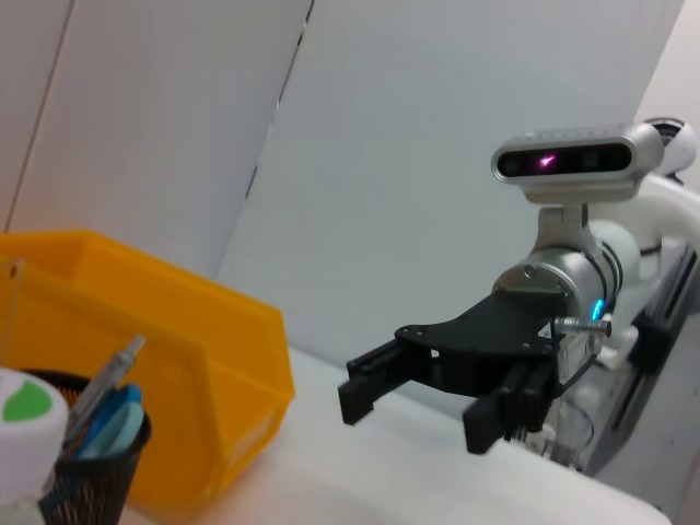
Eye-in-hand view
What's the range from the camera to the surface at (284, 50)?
80.3 cm from the camera.
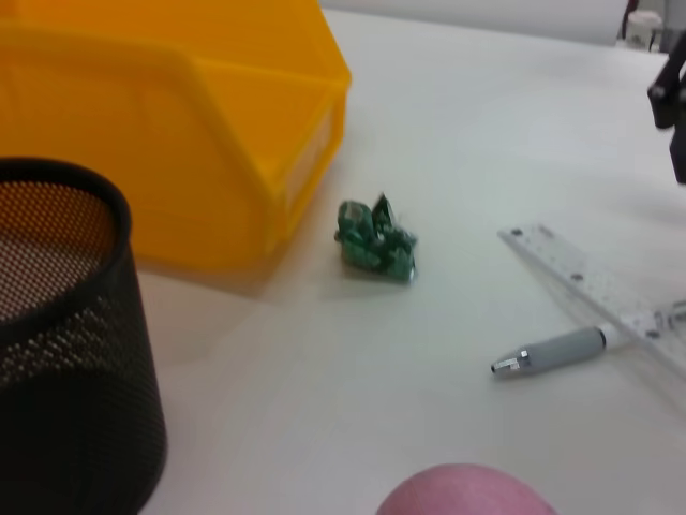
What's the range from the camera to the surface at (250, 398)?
27.2 cm from the camera.
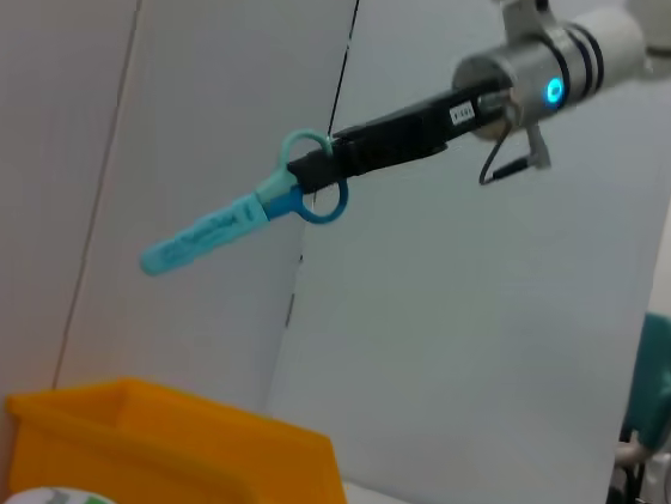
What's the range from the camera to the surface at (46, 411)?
48.0 cm from the camera.
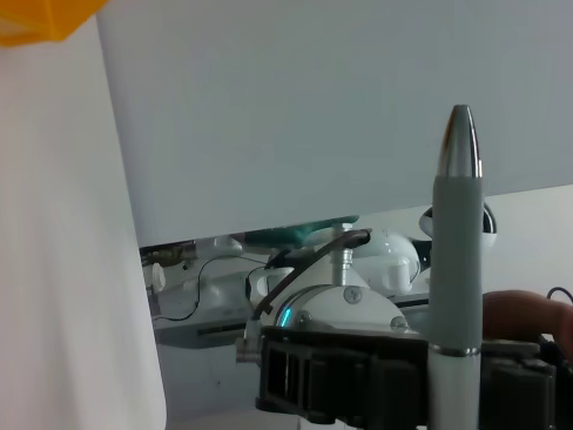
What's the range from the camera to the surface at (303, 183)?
79.3 cm from the camera.
